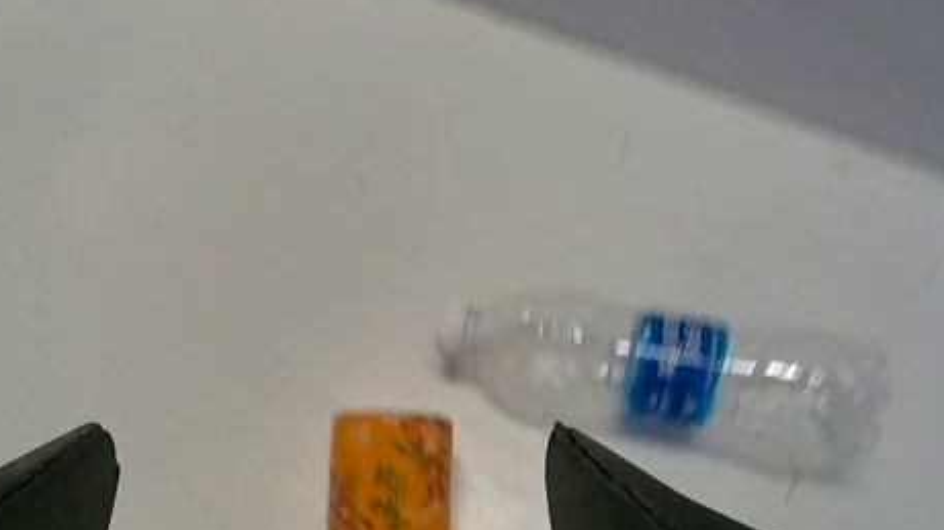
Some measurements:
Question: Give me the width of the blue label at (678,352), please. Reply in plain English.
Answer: Just about 4.4cm.

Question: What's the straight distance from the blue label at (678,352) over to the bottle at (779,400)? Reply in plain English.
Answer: About 5.3cm.

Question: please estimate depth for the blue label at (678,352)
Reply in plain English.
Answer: It's roughly 40.3cm from the lens.

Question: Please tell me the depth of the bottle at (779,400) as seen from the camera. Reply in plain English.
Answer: Roughly 39.4cm from the viewpoint.

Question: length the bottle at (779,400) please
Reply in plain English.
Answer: Approximately 23.4cm.

